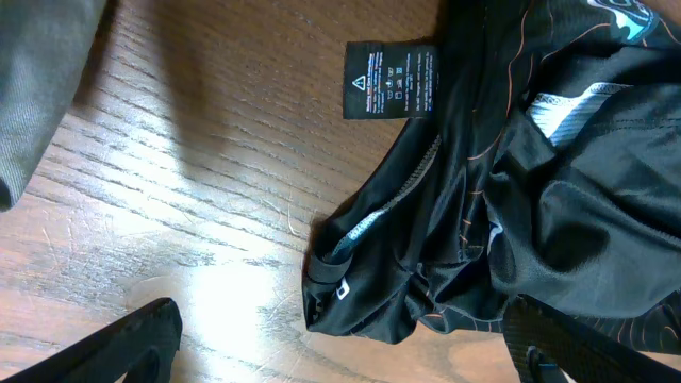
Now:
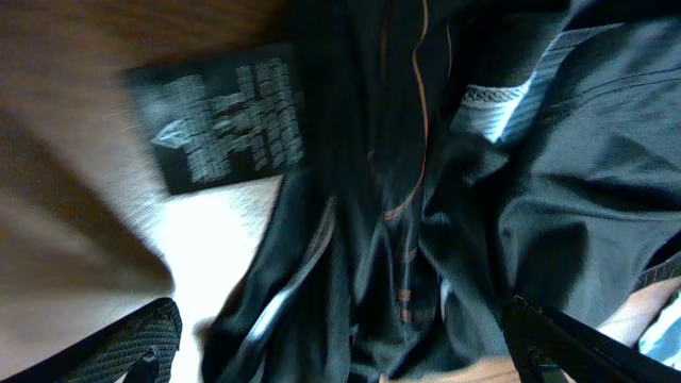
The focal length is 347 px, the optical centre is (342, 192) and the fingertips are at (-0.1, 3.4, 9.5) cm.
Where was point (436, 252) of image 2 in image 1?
[494, 202]
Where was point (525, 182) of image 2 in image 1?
[565, 171]
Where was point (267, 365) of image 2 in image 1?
[354, 260]
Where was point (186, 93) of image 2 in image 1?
[375, 61]
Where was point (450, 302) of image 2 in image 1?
[496, 243]
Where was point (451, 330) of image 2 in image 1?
[492, 266]
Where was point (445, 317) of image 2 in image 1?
[489, 254]
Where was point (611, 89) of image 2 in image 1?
[637, 126]
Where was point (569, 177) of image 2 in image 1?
[598, 184]
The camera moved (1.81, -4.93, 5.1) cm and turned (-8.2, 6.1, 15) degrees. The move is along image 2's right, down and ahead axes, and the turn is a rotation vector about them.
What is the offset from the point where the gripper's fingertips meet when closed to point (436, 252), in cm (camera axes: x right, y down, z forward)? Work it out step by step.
Same point in image 1: (494, 202)
Lens distortion: small
Corrected for the turn = (494, 202) rotated by (8.2, -6.1, -15) degrees = (445, 119)
Disparity in y = 119 - 252 = -133 px
Pixels from centre = 119 - 192 = -73 px
Depth = (focal length × move down - pixels from centre × move ahead) / disparity = (347 × (-4.93) - (-73) × 5.1) / (-133) = (-1710.71 - (-372.3)) / (-133) = -1338.41 / (-133) = 10.1 cm
Right of the camera = (x - centre x) × depth / focal length = (436 - 342) × 10.1 / 347 = 2.7 cm
Down from the camera = (y - centre y) × depth / focal length = (252 - 192) × 10.1 / 347 = 1.7 cm
From the fingertips = (right, down, depth) - fingertips = (2.7, 1.7, 10.1) - (-0.1, 3.4, 9.5) = (2.8, -1.7, 0.6) cm
Between the fingers? maybe
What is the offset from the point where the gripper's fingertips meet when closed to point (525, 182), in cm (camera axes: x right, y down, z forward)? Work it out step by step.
Same point in image 1: (565, 171)
Lens distortion: small
Corrected for the turn = (565, 171) rotated by (8.2, -6.1, -15) degrees = (503, 72)
Disparity in y = 72 - 182 = -110 px
Pixels from centre = 72 - 192 = -120 px
Depth = (focal length × move down - pixels from centre × move ahead) / disparity = (347 × (-4.93) - (-120) × 5.1) / (-110) = (-1710.71 - (-612)) / (-110) = -1098.71 / (-110) = 10.0 cm
Right of the camera = (x - centre x) × depth / focal length = (525 - 342) × 10.0 / 347 = 5.3 cm
Down from the camera = (y - centre y) × depth / focal length = (182 - 192) × 10.0 / 347 = -0.3 cm
From the fingertips = (right, down, depth) - fingertips = (5.3, -0.3, 10.0) - (-0.1, 3.4, 9.5) = (5.4, -3.7, 0.5) cm
Between the fingers? no
